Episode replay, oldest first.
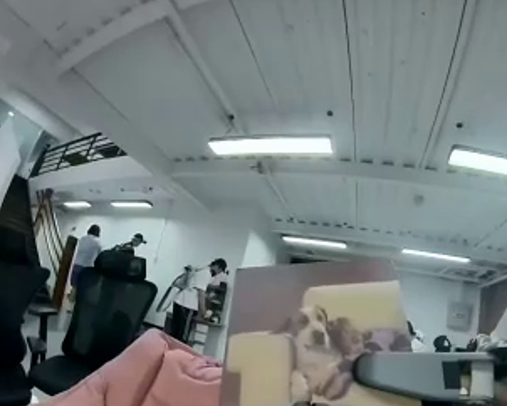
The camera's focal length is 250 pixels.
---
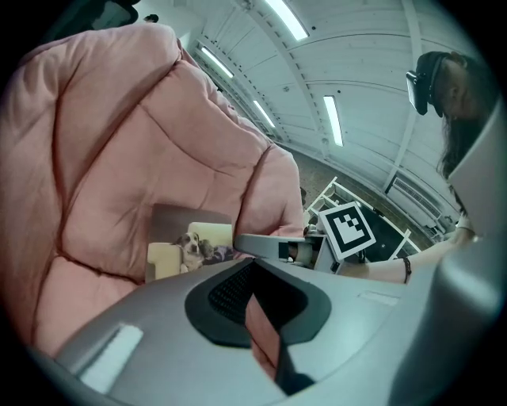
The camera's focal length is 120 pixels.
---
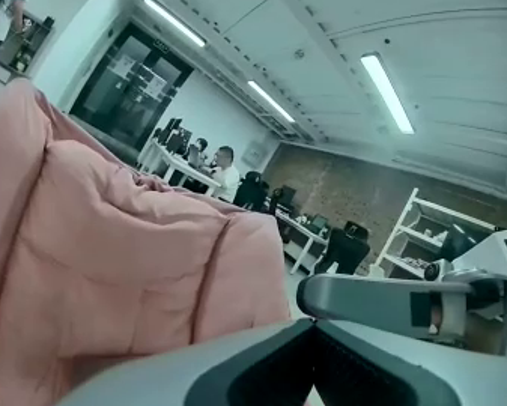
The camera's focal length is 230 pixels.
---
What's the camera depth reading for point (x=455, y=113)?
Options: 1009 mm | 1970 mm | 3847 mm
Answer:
1970 mm
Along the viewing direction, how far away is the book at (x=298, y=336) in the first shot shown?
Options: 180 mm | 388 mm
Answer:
180 mm
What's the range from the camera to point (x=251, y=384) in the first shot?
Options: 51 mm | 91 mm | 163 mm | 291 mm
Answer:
163 mm
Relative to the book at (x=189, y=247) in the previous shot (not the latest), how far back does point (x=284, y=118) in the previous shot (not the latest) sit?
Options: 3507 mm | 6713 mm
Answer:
3507 mm
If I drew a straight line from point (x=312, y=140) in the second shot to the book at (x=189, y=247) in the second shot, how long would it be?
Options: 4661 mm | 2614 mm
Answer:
4661 mm
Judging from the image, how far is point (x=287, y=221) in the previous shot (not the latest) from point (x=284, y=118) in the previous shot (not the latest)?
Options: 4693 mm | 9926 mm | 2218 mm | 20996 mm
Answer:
4693 mm
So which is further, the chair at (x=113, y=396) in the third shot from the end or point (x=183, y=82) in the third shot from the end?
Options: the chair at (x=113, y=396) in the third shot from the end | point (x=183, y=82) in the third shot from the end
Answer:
point (x=183, y=82) in the third shot from the end
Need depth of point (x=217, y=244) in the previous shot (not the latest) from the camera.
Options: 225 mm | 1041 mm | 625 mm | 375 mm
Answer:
225 mm
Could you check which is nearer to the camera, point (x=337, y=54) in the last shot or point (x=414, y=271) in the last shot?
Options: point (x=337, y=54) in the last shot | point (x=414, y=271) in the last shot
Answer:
point (x=414, y=271) in the last shot
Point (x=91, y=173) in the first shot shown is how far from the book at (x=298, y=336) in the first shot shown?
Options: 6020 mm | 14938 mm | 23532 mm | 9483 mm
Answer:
6020 mm
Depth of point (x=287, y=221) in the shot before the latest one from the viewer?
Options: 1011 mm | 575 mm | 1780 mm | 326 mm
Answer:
326 mm
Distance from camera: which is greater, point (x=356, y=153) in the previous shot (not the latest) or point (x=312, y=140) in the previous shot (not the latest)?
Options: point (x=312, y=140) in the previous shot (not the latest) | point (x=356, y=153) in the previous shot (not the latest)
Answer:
point (x=312, y=140) in the previous shot (not the latest)
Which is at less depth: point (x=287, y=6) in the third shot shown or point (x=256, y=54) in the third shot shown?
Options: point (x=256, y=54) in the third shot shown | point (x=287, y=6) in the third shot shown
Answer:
point (x=287, y=6) in the third shot shown
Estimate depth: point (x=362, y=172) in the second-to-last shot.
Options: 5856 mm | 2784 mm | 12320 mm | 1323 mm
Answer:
2784 mm
